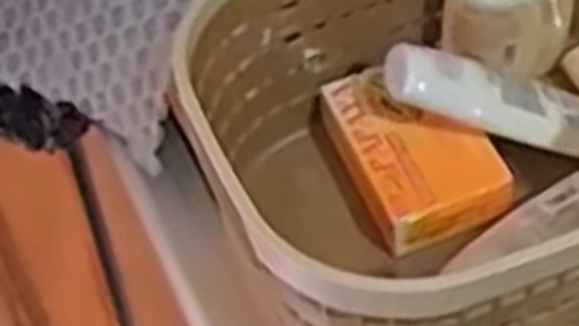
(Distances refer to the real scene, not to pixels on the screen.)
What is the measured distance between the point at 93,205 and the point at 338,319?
10.61 inches

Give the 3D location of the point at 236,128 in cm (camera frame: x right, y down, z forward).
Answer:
(-2.1, -1.4, 48.6)

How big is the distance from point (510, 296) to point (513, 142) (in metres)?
0.111

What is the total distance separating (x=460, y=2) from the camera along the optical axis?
0.473 meters

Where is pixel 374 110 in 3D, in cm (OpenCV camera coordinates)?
(3.4, -2.1, 49.4)

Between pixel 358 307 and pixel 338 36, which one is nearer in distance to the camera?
pixel 358 307

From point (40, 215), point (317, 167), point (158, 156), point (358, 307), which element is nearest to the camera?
point (358, 307)

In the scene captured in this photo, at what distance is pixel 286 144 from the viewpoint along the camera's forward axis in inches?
20.14

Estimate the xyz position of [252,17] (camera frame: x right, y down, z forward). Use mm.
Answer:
(-14, -54, 458)

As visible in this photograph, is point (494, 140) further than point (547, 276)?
Yes

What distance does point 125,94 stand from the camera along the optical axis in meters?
0.465

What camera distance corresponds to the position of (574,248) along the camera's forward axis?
1.202ft

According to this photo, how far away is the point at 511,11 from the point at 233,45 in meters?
0.109

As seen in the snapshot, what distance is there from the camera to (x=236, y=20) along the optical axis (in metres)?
0.455

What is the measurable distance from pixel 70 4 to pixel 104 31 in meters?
0.025

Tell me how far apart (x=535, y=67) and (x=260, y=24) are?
0.410ft

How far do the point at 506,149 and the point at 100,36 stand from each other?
0.162 meters

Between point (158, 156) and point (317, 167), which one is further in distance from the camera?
point (317, 167)

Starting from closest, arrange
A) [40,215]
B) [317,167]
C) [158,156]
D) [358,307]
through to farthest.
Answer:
[358,307] → [158,156] → [317,167] → [40,215]

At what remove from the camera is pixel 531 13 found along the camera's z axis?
0.479 m

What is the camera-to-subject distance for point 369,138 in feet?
1.585

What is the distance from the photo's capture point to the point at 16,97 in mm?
520

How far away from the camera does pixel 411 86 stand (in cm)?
45.6
